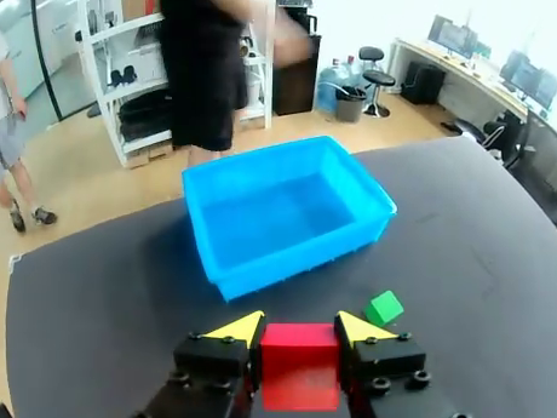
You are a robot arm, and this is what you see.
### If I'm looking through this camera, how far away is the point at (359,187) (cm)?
33.5 cm

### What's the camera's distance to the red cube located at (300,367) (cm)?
8.7 cm

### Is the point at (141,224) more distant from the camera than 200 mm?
yes

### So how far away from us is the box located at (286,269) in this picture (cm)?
27.4 cm

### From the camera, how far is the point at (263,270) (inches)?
9.9 in

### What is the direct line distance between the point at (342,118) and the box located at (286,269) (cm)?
190.7 cm

